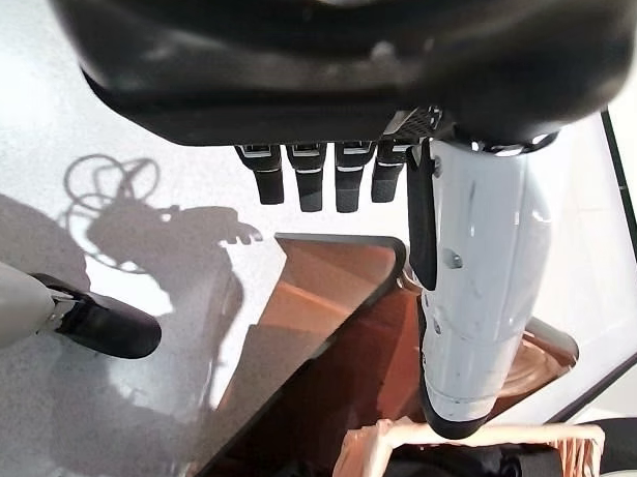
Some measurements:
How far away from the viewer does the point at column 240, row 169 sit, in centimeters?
about 57.3 cm
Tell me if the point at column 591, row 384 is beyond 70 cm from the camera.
yes
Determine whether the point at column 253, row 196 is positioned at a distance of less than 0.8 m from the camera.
yes
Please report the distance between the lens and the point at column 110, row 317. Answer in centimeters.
about 41.9 cm
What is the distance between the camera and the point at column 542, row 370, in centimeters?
about 32.6 cm
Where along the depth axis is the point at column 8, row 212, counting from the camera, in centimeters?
about 41.8 cm
